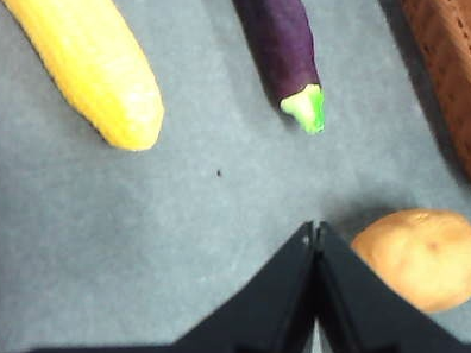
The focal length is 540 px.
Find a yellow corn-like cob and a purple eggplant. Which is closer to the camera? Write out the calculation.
Yellow corn-like cob: pixel (68, 25), depth: about 24.7 cm
Purple eggplant: pixel (271, 7), depth: about 32.9 cm
Compare the depths: 24.7 < 32.9
Closer to the camera: yellow corn-like cob
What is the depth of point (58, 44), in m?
0.247
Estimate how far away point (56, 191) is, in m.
0.244
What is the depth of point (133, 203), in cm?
26.0
